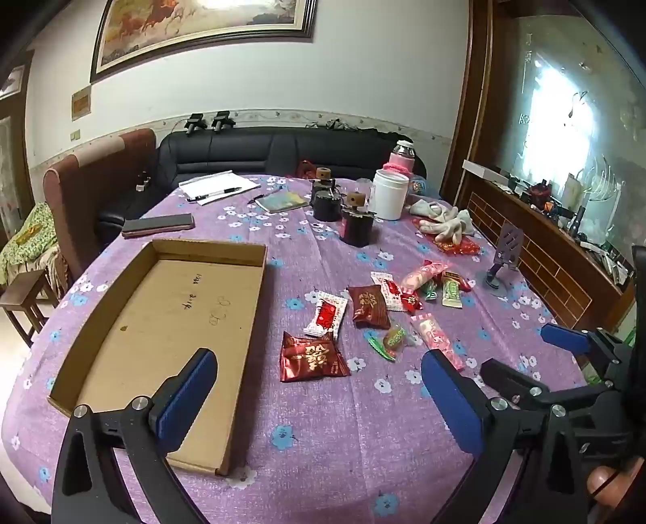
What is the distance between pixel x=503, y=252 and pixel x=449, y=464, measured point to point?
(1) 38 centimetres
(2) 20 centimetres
1
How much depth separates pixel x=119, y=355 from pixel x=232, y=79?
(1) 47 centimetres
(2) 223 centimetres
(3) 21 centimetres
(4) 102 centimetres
4
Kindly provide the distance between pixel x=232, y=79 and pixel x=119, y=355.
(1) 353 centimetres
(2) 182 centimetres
2
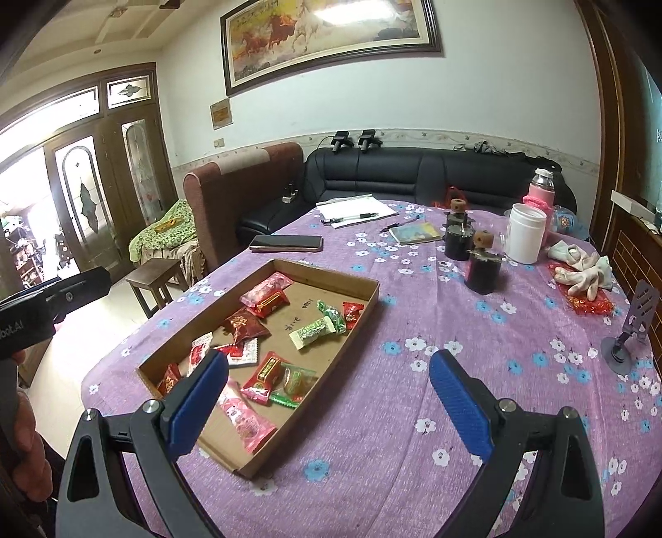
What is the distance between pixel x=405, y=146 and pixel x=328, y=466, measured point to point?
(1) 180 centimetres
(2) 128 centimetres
1
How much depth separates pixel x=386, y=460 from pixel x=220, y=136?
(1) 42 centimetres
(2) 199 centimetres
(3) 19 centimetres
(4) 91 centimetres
2
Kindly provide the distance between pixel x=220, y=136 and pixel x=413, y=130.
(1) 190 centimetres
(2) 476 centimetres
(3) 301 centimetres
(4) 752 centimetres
1
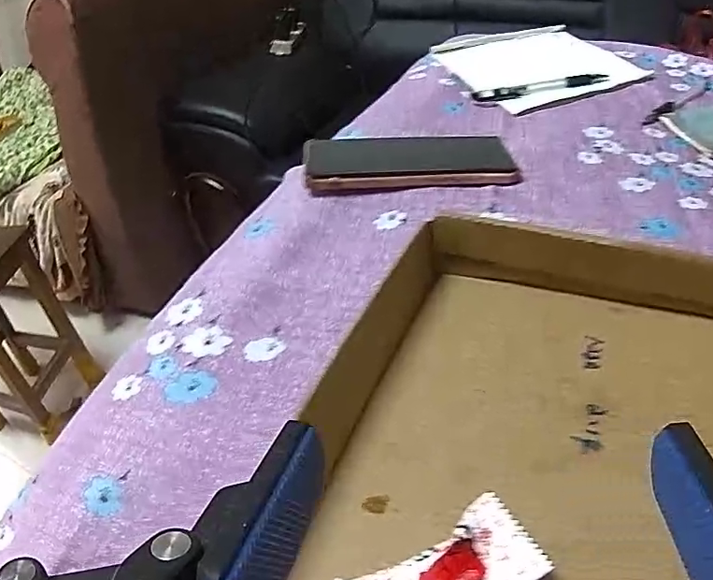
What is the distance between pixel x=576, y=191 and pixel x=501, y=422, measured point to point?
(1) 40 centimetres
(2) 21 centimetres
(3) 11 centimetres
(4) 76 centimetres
2
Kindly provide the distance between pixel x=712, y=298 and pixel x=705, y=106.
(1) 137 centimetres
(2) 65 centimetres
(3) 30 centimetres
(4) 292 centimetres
3
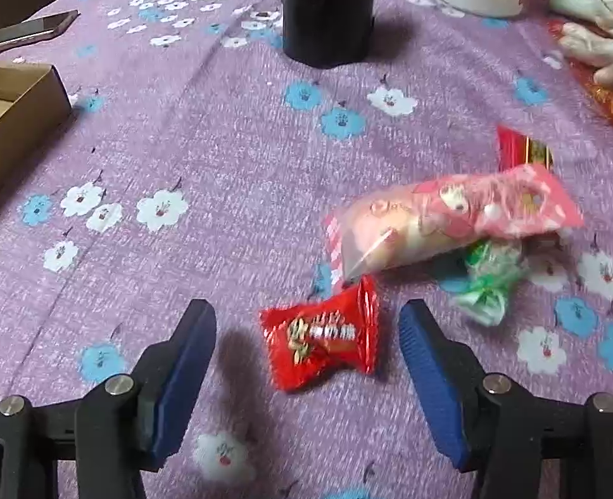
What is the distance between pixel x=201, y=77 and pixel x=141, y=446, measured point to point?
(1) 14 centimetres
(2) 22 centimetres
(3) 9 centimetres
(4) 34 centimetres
2
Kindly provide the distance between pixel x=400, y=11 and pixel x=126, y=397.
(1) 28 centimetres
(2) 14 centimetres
1
